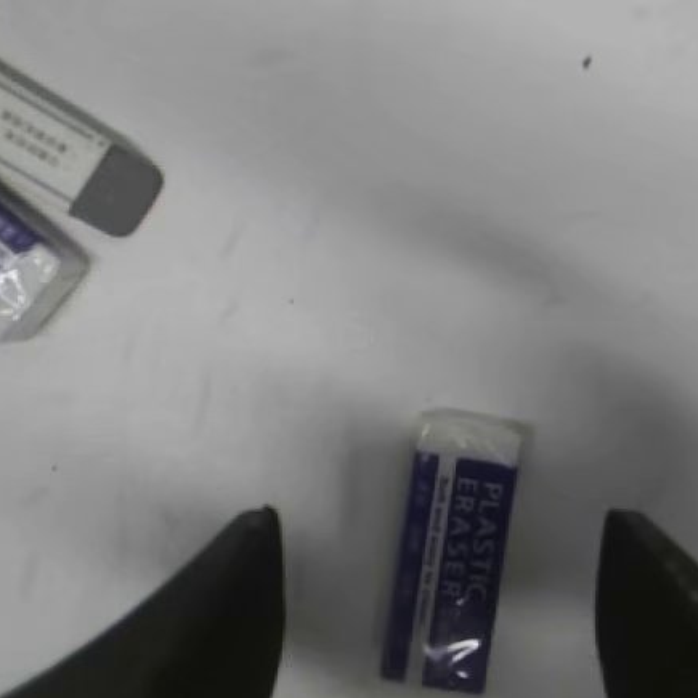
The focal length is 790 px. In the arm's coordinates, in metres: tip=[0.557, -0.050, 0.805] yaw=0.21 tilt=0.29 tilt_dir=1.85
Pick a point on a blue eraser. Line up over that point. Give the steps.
Blue eraser: pixel (454, 551)
Where the gripper would land: (440, 541)
Offset right in the image: about 0.003 m
Offset up in the image: about -0.002 m
Image right, in the arm's axes = (cos(yaw), sin(yaw)) = (cos(0.21), sin(0.21)) = (0.978, 0.208)
Image up, in the arm's axes = (-sin(yaw), cos(yaw)) = (-0.208, 0.978)
Move = offset right * image right + offset up * image up = 0.003 * (0.978, 0.208) + (-0.002) * (-0.208, 0.978) = (0.003, -0.001) m
Target = tip + move = (0.557, -0.050) + (0.003, -0.001) = (0.560, -0.051) m
Distance to move = sqrt(0.003^2 + (-0.001)^2) = 0.003 m
Lined up already (within 0.02 m)? 0.003 < 0.02, so yes
